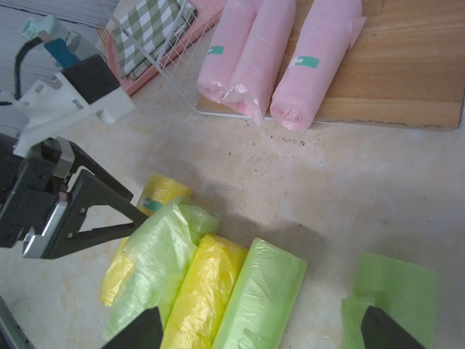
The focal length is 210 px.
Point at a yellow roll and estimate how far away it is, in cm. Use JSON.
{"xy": [201, 303], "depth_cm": 17.5}
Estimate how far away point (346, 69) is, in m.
0.23
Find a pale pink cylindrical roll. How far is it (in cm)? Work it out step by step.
Position in the image: (332, 26)
Edge pixels: (295, 47), (338, 67)
Apparent span = sqrt((338 - 295)^2 + (67 - 47)^2) = 47 px
True span: about 4.4 cm
Distance = focal length * true span / apparent span = 210 * 4.4 / 47 = 19.7 cm
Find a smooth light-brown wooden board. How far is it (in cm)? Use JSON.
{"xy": [399, 79], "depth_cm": 20.1}
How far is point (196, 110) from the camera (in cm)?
31.5
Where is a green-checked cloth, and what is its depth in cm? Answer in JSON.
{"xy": [148, 23], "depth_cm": 41.2}
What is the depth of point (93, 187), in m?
0.17
